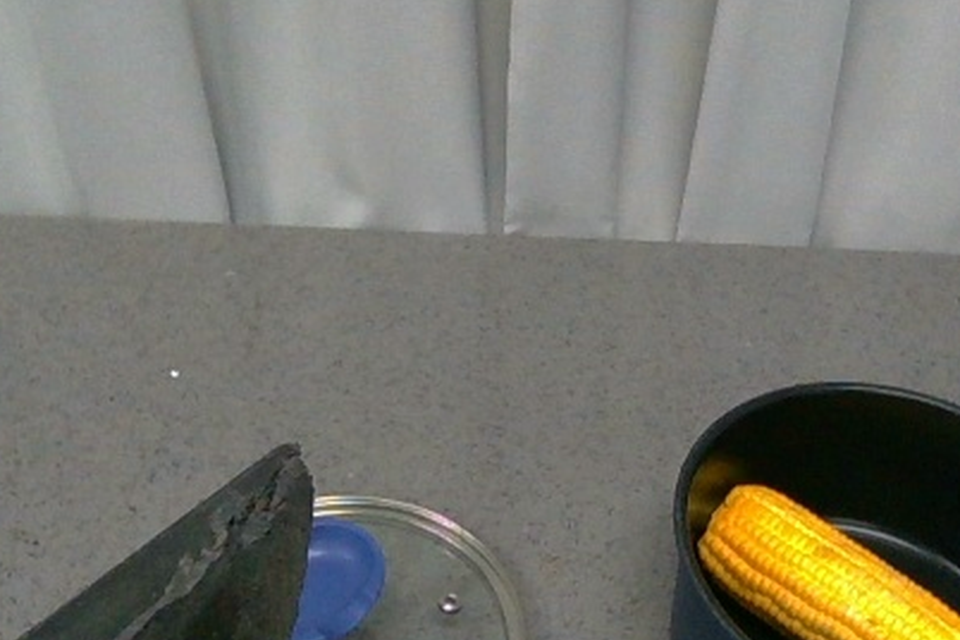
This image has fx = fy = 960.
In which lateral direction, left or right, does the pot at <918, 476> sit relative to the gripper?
right
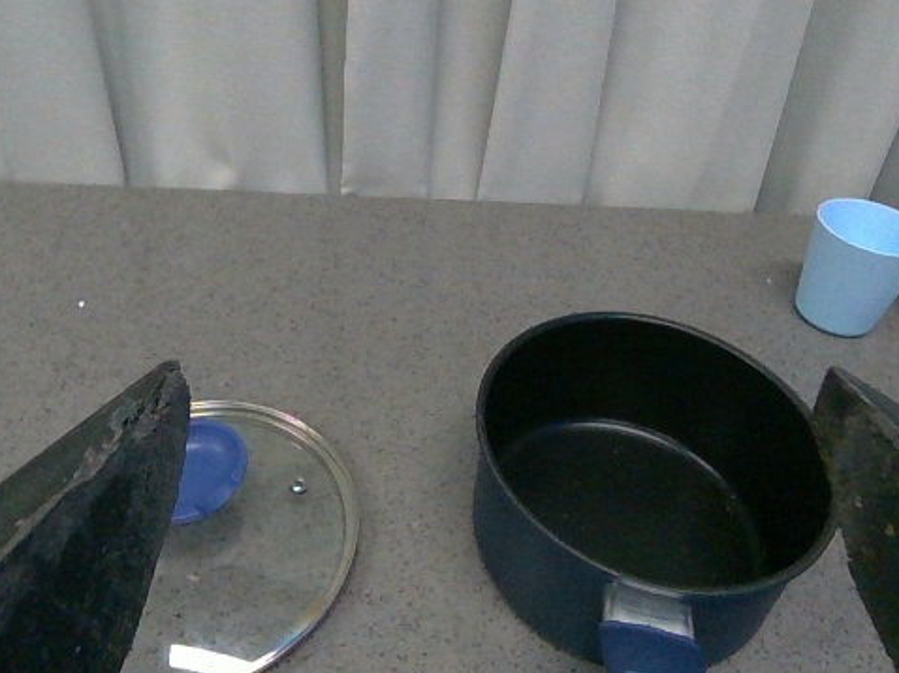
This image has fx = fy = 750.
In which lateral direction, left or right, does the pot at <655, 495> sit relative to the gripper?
right
